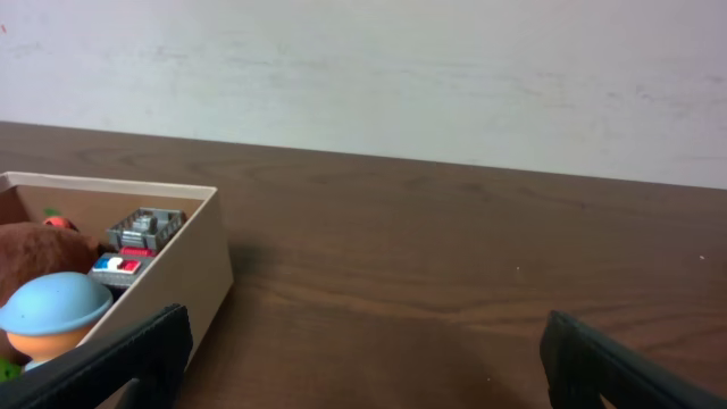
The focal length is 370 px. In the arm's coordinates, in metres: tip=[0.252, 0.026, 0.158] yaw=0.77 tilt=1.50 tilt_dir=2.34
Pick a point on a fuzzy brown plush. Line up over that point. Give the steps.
Fuzzy brown plush: at (43, 250)
Going straight down, the gripper lands: below the picture
Gap right in the picture ≈ -0.224 m
Gap up in the picture ≈ 0.140 m
Picture right, in the arm's axes = (cos(yaw), sin(yaw)) = (cos(0.77), sin(0.77)) = (0.718, 0.696)
Picture up, in the arm's axes = (-sin(yaw), cos(yaw)) = (-0.696, 0.718)
Move = gap right × picture right + gap up × picture up = -0.224 × (0.718, 0.696) + 0.140 × (-0.696, 0.718) = (-0.258, -0.055) m
Goal = tip + move = (0.252, 0.026) + (-0.258, -0.055) = (-0.006, -0.029) m
Length of the move = √((-0.258)² + (-0.055)²) = 0.264 m
Lined up already (within 0.02 m)? 0.264 ≥ 0.02, so no
